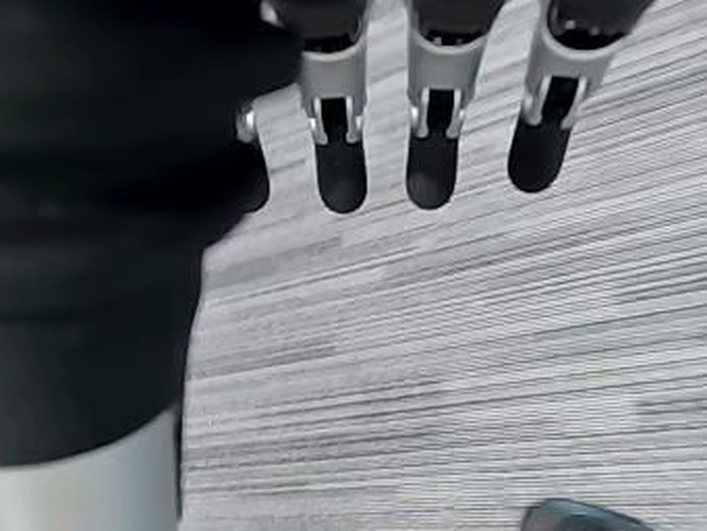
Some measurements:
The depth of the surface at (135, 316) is 6.6 cm.
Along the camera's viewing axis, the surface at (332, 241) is 75.9 cm out.
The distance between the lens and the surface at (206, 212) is 6.9 cm.
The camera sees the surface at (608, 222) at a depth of 63.1 cm.
